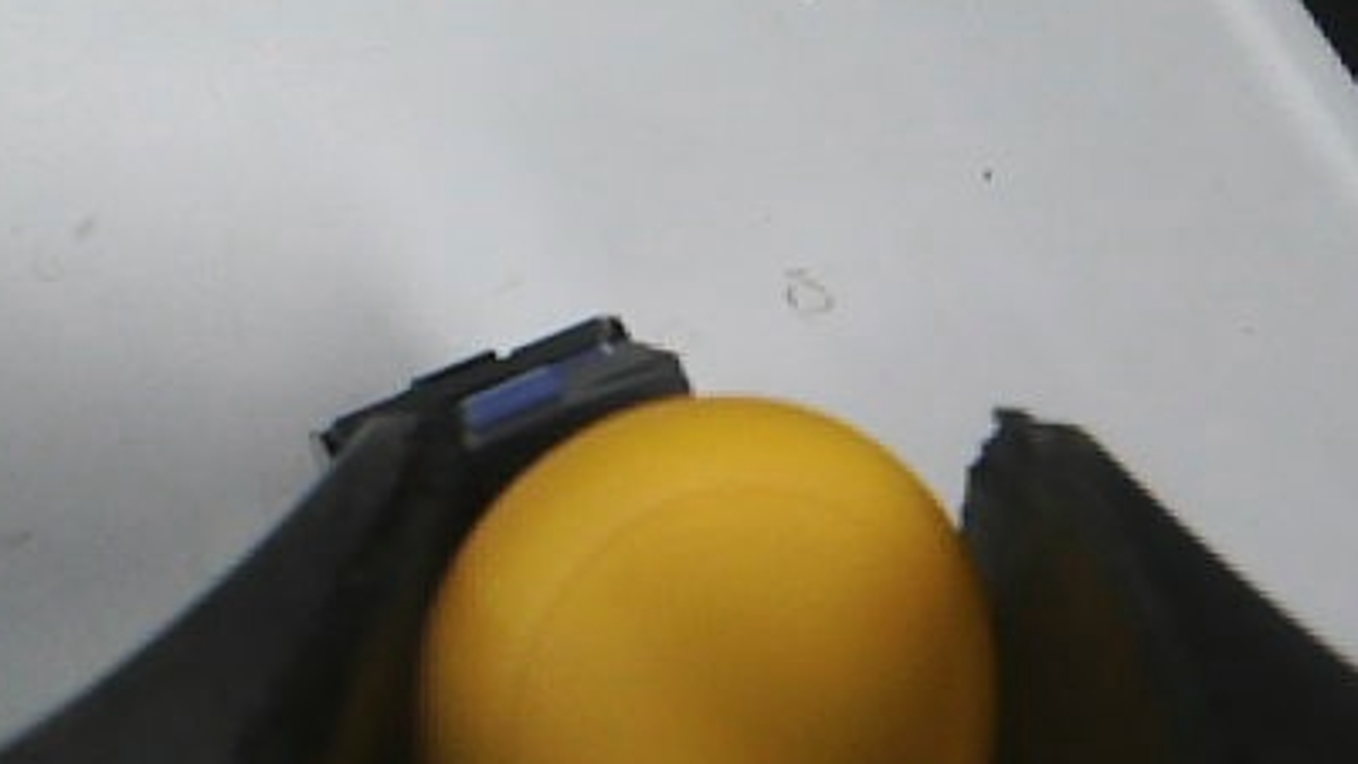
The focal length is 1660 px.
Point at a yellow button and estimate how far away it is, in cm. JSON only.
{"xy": [711, 660], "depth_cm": 10.3}
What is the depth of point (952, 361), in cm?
26.6
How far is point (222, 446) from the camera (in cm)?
21.2
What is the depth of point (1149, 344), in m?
0.285
